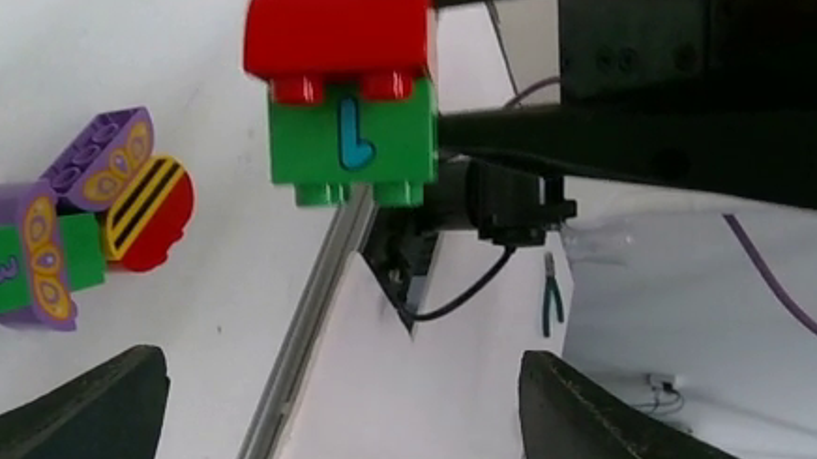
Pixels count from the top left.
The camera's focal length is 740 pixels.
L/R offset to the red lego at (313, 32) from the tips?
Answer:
Left: 0.4 cm.
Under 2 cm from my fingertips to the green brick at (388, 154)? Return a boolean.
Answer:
False
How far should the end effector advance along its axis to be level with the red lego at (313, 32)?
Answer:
3.5 cm.
